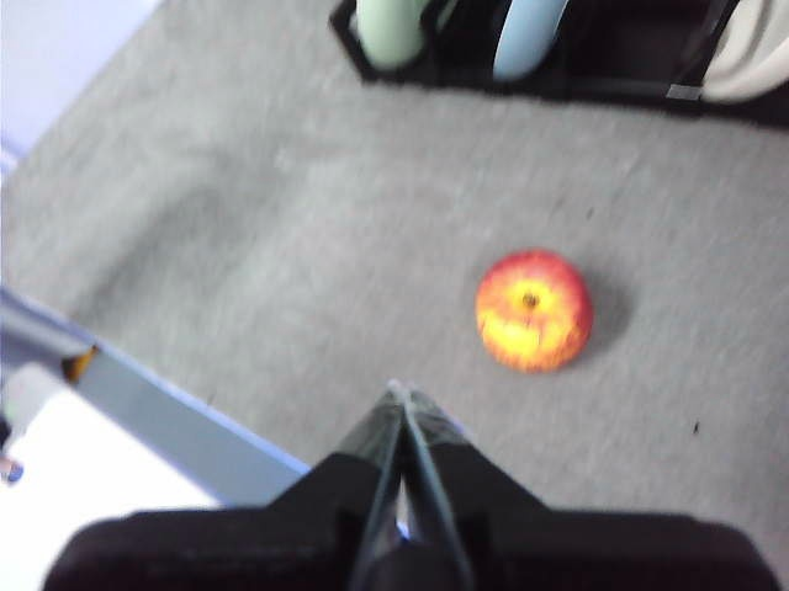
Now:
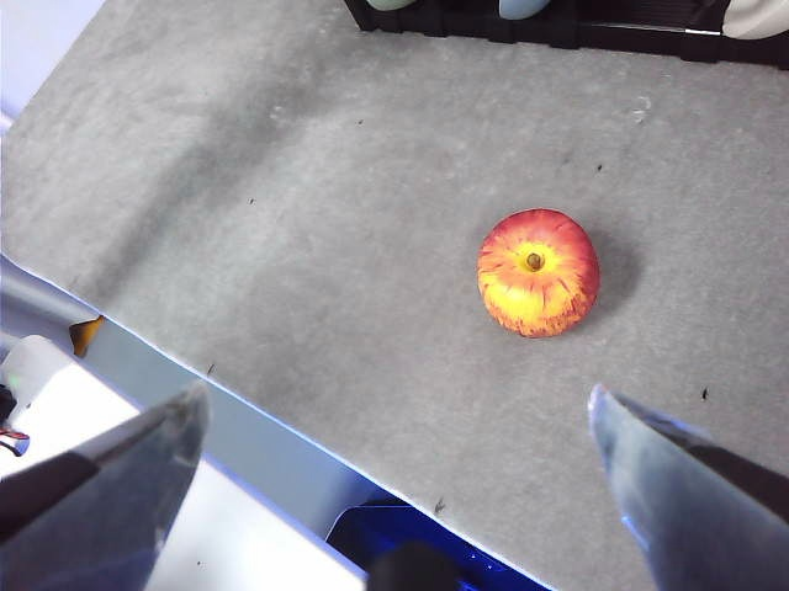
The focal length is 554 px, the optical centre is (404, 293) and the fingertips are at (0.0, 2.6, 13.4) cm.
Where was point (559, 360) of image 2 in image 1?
[554, 394]
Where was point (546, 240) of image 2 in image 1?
[541, 280]
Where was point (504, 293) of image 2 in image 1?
[501, 330]
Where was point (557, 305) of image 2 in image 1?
[553, 342]
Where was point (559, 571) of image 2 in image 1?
out of view
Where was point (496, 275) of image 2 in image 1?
[493, 312]
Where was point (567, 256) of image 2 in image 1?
[562, 296]
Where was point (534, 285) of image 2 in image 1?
[530, 322]
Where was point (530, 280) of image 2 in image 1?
[526, 317]
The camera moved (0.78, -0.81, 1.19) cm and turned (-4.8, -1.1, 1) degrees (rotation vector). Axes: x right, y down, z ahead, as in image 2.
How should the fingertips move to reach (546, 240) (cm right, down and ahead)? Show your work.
Same point in image 1: (541, 280)
Lens distortion: small, but the shift is too small to rely on once the turn is undone
Estimated depth: about 30.5 cm
Right of the camera = (x - centre x) * depth / focal length = (546 - 404) * 30.5 / 554 = 7.8 cm
Down from the camera = (y - centre y) * depth / focal length = (240 - 293) * 30.5 / 554 = -2.9 cm
Offset = (right, down, depth) - fingertips = (7.8, -2.9, 30.5) - (0.0, 2.6, 13.4) = (7.8, -5.5, 17.1) cm
Between the fingers? no
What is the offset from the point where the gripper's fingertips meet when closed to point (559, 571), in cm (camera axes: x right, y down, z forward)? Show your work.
Same point in image 1: out of view, so can't triangulate
Estimated depth: about 29.6 cm
Right of the camera = (x - centre x) * depth / focal length = (559 - 404) * 29.6 / 554 = 8.3 cm
Down from the camera = (y - centre y) * depth / focal length = (571 - 293) * 29.6 / 554 = 14.9 cm
Offset = (right, down, depth) - fingertips = (8.3, 14.9, 29.6) - (0.0, 2.6, 13.4) = (8.3, 12.3, 16.2) cm
Between the fingers? no
